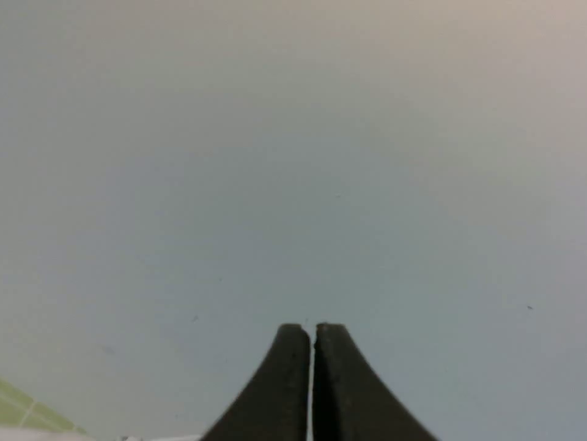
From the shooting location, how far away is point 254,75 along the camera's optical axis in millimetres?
500

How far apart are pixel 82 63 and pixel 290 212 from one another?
0.227 metres

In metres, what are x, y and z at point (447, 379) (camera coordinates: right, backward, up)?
(0.162, -0.575, -0.166)

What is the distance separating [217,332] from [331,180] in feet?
0.625

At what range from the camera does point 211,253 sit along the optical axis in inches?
21.04

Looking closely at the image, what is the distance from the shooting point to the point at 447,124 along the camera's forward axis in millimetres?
515

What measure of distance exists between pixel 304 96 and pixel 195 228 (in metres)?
0.160

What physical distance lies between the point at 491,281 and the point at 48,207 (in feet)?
1.424

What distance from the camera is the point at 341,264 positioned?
54.3cm

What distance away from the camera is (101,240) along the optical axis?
1.740 feet

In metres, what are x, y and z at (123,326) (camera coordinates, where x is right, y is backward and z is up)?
(-0.168, -0.550, -0.105)

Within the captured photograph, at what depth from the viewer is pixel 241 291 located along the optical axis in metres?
0.545

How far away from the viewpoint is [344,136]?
515 millimetres

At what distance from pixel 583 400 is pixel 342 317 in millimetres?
279

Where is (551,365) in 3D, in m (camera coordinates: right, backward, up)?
(0.271, -0.575, -0.152)

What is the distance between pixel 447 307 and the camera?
1.826 feet

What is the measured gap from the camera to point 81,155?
510mm

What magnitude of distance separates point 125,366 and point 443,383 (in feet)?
1.072
